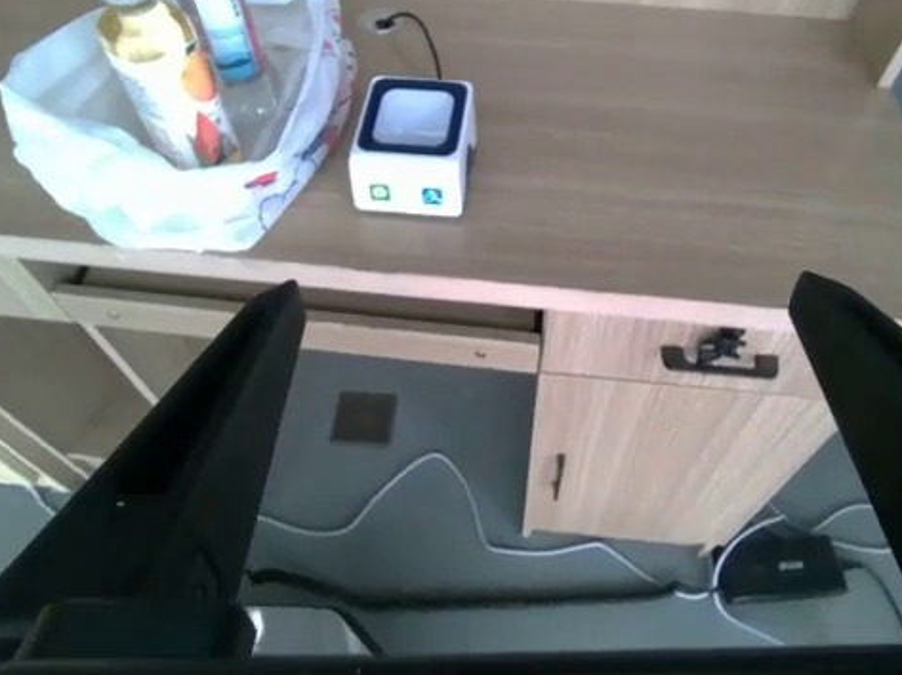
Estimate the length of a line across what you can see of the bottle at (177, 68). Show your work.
Real size: about 7.0 cm
Edge pixels: (128, 93), (205, 55)
Size in the image = sqrt((205 - 128)^2 + (93 - 55)^2) = 86 px
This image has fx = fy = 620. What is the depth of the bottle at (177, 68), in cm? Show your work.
Distance = focal length * real size / size in the image = 620 * 7.0 / 86 = 50.5 cm
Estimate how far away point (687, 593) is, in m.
1.079
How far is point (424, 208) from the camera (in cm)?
54.9
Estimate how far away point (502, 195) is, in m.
0.567
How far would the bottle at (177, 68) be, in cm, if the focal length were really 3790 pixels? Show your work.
Distance = focal length * real size / size in the image = 3790 * 7.0 / 86 = 308.5 cm
